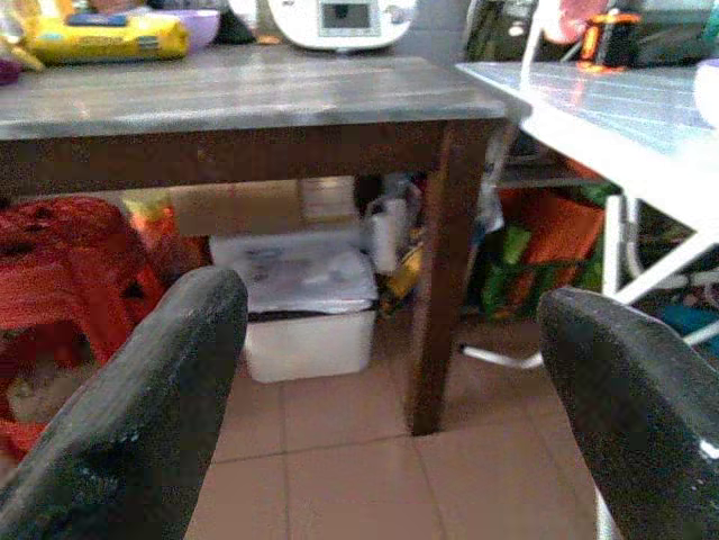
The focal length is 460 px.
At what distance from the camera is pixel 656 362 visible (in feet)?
0.221

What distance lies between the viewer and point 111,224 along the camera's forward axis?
2.733 ft

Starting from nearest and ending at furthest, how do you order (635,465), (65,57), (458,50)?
(635,465) → (65,57) → (458,50)

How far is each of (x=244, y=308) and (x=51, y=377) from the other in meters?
1.320

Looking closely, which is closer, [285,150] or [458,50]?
[285,150]

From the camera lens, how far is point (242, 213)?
3.614 ft

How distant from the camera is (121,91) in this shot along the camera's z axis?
59.9 cm

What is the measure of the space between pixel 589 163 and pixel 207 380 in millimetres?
529

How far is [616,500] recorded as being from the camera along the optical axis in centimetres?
7.4

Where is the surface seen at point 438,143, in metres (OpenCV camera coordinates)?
(0.099, -0.167, 0.595)

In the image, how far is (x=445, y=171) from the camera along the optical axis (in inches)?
24.36

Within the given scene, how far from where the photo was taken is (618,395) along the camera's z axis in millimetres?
72

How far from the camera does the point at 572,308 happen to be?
89mm

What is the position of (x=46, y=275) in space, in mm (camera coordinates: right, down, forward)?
(-514, 7, 731)

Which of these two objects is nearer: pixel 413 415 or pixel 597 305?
pixel 597 305

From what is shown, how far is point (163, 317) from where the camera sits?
0.249ft

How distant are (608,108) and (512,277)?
63.0 centimetres

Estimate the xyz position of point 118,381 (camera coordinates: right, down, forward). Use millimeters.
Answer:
(-34, 15, 63)

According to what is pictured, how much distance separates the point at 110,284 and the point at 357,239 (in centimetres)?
56.3

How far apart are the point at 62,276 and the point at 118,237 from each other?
12.3 centimetres

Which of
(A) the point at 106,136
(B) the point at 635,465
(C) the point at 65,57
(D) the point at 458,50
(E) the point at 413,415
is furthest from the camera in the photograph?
(D) the point at 458,50

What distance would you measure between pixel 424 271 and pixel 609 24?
527 mm
